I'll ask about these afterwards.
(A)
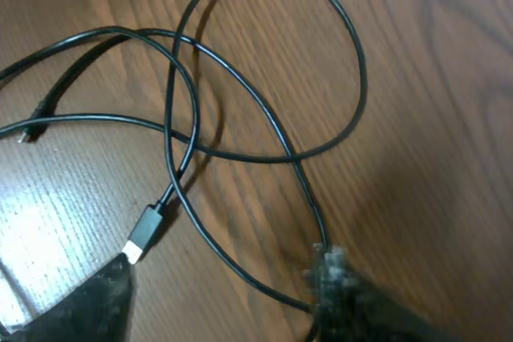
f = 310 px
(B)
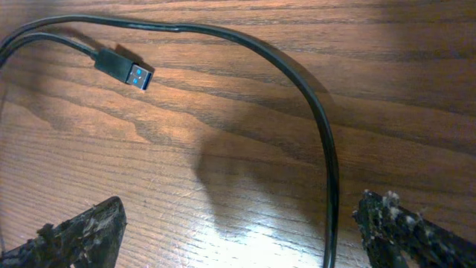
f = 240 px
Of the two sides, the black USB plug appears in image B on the left.
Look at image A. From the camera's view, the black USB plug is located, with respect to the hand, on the left.
